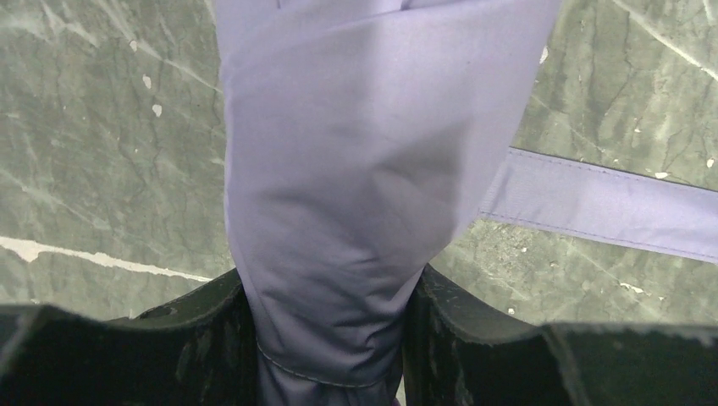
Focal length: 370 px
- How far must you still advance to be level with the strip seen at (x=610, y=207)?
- 11 mm
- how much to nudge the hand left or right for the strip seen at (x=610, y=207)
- right 107 mm
